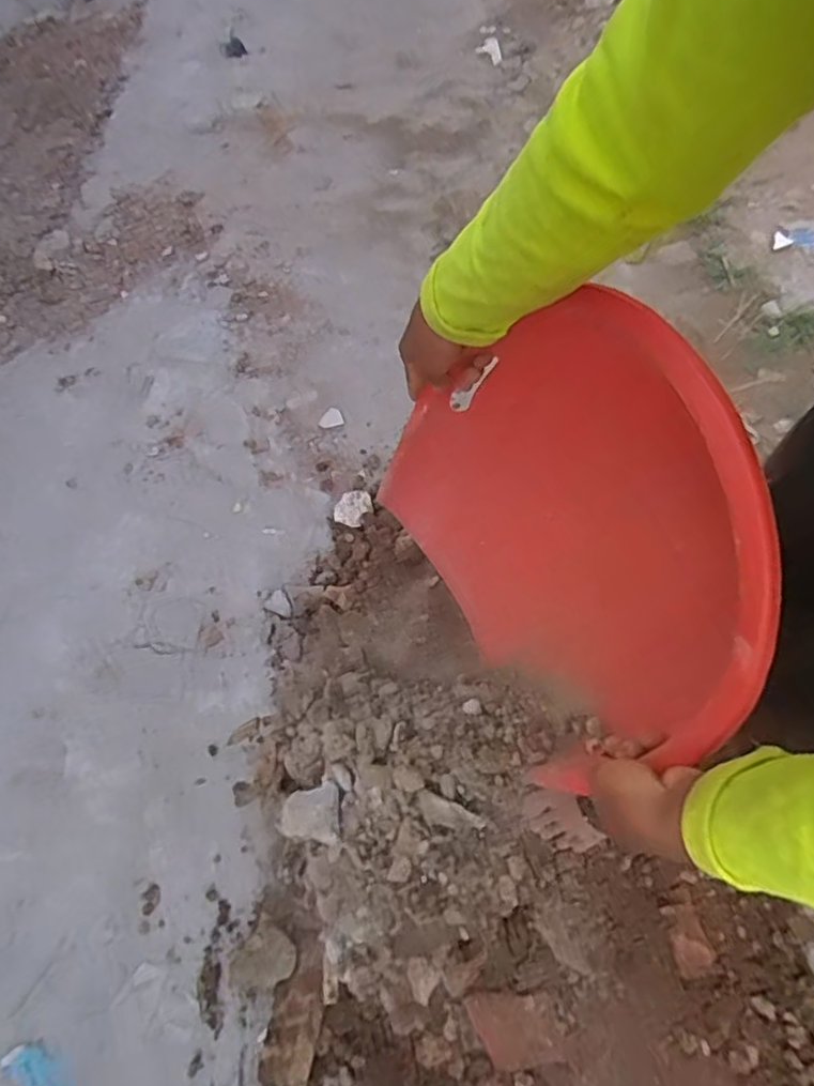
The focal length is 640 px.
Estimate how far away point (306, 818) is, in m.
0.719
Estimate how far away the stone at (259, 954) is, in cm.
91.8
